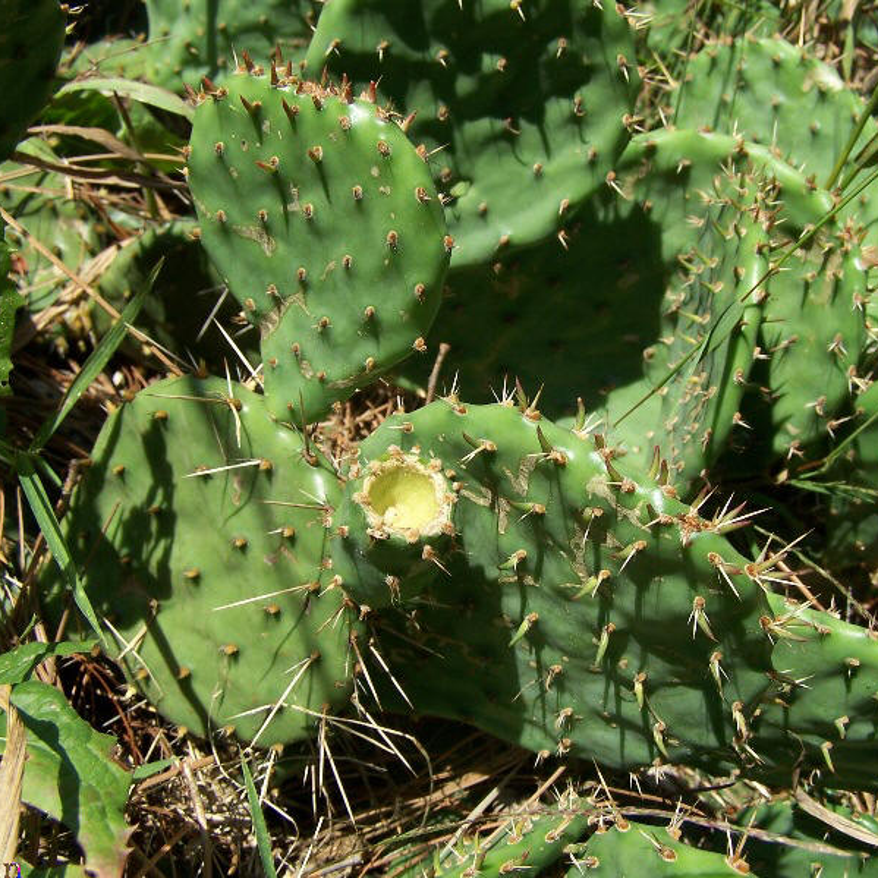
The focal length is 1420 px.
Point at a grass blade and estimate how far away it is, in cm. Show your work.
Position in the image: (96, 362)
Opposite edges: (32, 453), (163, 260)
Apparent size = sqrt((163 - 32)^2 + (453 - 260)^2) = 233 px
Real size ≈ 6.3 cm
Depth = focal length * real size / apparent size = 1420 * 6.3 / 233 = 38.4 cm
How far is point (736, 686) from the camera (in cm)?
34.2
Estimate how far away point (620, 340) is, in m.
0.423
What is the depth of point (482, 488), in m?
0.336
